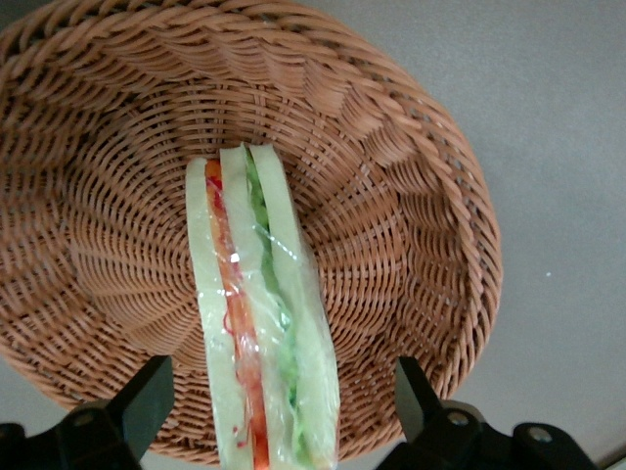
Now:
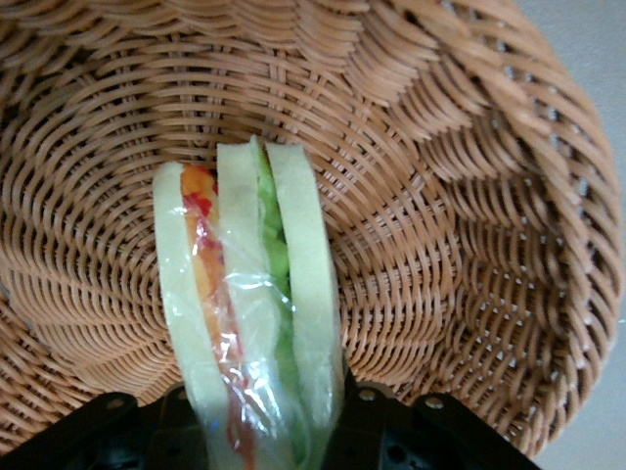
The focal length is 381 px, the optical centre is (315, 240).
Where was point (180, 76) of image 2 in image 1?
[195, 106]
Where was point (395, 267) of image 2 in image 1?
[355, 234]
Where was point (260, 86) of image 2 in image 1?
[249, 109]
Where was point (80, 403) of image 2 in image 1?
[128, 360]
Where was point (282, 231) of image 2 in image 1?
[263, 200]
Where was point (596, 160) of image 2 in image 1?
[455, 142]
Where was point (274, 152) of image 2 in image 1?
[254, 150]
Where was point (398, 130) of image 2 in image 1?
[347, 133]
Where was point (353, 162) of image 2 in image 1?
[316, 157]
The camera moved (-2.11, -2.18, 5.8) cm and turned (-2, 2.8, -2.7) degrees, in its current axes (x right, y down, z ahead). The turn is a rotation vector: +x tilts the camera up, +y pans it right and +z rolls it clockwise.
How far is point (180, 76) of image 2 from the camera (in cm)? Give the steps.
In image 1: (195, 106)
Lens distortion: small
With the camera's turn undone = (195, 106) rotated by (2, -2.8, 2.7) degrees = (179, 82)
Disparity in y = 82 - 76 = 6 px, too small to triangulate
Estimated depth ≈ 13.0 cm
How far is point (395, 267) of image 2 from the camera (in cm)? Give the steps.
In image 1: (355, 234)
Lens distortion: small
With the camera's turn undone = (355, 234) rotated by (2, -2.8, 2.7) degrees = (337, 222)
Disparity in x = 337 - 395 = -58 px
Pixels from centre = 337 - 315 = 22 px
Depth = (focal length × move right - pixels from centre × move ahead) / disparity = (381 × (-2.11) - 22 × 5.8) / (-58) = (-803.91 - 127.6) / (-58) = -931.51 / (-58) = 16.1 cm
